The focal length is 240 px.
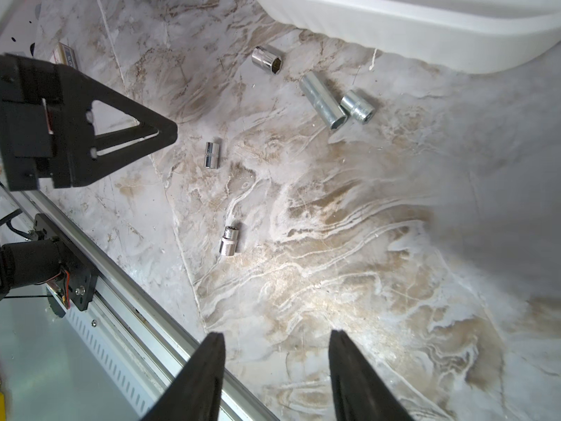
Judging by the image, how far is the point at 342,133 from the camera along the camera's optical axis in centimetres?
19.7

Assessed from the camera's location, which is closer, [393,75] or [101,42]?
[393,75]

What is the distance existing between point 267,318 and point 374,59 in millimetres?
231

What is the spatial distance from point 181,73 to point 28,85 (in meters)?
0.178

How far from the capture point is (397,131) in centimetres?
18.0

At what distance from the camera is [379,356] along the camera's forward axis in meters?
0.188

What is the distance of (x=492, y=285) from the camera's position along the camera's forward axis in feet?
0.516

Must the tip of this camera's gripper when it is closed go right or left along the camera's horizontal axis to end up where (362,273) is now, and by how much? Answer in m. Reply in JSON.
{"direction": "right", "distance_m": 0.067}

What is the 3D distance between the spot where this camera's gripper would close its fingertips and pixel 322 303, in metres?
0.120

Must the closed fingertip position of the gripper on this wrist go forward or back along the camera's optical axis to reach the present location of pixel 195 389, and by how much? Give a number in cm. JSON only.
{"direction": "back", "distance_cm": 3.0}

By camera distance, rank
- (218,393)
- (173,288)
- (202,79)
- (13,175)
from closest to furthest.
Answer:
(218,393) → (13,175) → (202,79) → (173,288)

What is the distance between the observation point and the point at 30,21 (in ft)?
1.535

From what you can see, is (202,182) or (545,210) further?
(202,182)

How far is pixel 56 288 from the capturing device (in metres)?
0.388

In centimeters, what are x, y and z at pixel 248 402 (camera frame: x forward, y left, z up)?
(24.1, 3.3, -18.3)

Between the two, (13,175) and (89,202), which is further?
(89,202)

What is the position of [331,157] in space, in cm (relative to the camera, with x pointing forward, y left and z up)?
(20.2, -4.3, 4.2)

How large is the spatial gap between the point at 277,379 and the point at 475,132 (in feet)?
0.820

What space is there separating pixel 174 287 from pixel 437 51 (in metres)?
0.319

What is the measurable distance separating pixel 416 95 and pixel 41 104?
237 mm

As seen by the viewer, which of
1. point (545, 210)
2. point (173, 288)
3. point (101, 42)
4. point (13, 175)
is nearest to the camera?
point (13, 175)

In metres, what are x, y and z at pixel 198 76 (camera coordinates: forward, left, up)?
(0.265, 0.093, 0.141)

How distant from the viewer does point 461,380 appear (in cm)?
16.6

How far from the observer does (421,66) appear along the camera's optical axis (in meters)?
0.172

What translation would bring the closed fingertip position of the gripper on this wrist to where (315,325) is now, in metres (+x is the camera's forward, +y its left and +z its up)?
(0.115, -0.031, -0.045)

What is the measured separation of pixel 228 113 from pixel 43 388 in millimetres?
594

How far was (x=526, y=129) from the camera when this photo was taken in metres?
0.149
